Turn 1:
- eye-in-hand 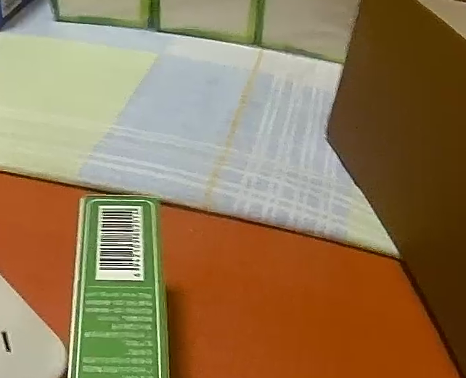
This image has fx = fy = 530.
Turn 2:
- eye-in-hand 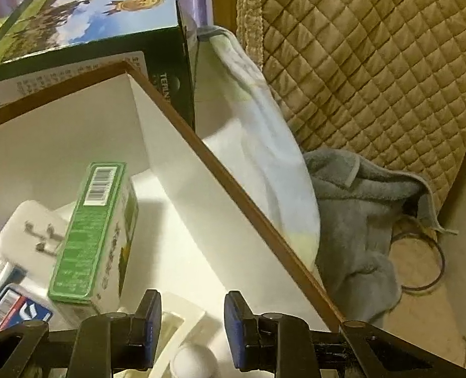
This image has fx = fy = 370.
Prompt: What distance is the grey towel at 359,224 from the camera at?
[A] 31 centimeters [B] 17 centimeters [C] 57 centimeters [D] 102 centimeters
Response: [C] 57 centimeters

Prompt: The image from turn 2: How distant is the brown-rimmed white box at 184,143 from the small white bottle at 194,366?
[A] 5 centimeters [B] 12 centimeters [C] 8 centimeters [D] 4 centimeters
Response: [B] 12 centimeters

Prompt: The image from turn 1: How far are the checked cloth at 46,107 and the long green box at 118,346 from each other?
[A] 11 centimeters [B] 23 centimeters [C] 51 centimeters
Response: [B] 23 centimeters

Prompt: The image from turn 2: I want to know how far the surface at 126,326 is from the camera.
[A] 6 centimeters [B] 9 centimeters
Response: [B] 9 centimeters

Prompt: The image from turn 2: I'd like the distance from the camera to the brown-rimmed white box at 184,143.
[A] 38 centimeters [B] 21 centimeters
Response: [B] 21 centimeters

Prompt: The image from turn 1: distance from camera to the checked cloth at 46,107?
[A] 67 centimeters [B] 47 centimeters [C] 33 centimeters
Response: [C] 33 centimeters

